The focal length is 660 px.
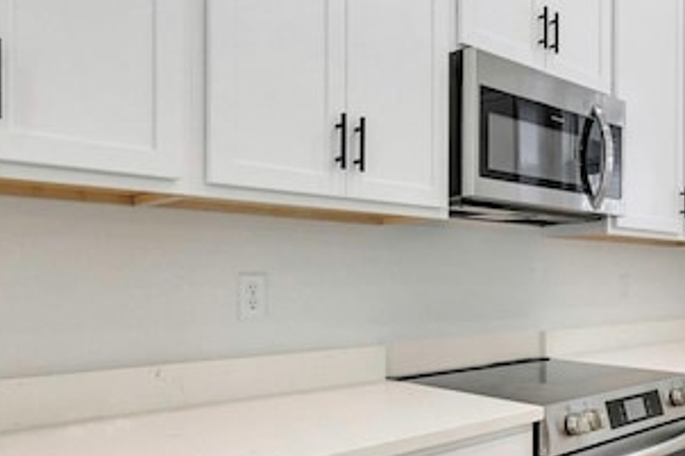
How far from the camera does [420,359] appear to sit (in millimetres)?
2085

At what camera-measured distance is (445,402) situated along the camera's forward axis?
1.64 metres

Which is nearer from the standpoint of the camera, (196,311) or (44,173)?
(44,173)

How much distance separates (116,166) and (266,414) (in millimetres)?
632

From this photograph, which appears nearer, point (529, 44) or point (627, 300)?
point (529, 44)

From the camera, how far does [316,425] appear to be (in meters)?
1.45

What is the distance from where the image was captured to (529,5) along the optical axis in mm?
2000

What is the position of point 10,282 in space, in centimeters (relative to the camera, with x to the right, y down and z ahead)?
(-66, 12, 155)

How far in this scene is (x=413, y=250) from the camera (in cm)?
214

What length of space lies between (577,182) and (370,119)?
0.75 m

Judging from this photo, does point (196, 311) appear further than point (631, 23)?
No

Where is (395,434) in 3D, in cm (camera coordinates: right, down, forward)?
(11, 42, 133)

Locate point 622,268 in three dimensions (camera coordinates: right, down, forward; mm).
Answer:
(1257, 183, 2786)

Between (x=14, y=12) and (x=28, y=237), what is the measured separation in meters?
0.49

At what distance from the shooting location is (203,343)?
1.75 metres

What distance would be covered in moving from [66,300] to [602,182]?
1.50m

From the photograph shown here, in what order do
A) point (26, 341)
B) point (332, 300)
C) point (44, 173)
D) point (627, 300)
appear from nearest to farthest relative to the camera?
point (44, 173), point (26, 341), point (332, 300), point (627, 300)

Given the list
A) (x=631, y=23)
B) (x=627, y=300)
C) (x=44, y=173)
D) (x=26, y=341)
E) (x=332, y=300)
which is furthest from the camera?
(x=627, y=300)

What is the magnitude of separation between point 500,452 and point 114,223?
3.35ft

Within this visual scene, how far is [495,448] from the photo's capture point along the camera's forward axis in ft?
4.77

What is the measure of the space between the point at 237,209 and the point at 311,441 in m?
0.67

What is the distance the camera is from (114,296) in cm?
165

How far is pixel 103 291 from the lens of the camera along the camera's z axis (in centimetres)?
164
